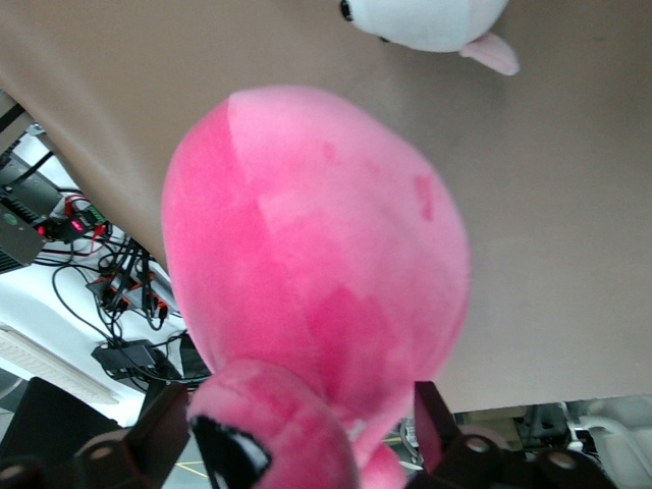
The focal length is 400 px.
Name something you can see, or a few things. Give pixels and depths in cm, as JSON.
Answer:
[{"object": "glossy black eye", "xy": [232, 448], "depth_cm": 12.3}]

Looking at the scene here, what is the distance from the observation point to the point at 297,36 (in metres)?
0.407

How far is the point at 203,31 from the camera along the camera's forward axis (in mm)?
406

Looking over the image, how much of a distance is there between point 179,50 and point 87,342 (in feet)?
2.612

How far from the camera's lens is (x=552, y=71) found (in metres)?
0.427

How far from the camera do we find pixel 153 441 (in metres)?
0.118

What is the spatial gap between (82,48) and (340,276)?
437 mm

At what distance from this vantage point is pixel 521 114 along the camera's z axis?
0.465 m

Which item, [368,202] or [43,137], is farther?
[43,137]

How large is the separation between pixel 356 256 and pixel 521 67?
37.6 cm

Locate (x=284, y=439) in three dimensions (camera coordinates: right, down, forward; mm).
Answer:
(-14, 61, 123)

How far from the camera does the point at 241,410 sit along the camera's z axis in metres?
0.129

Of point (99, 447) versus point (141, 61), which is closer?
point (99, 447)

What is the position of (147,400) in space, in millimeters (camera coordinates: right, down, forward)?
(-456, 390, 985)

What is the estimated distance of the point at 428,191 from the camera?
0.697 feet

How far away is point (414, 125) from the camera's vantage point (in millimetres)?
479

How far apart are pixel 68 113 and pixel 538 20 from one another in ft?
1.763

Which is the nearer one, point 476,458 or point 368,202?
point 476,458
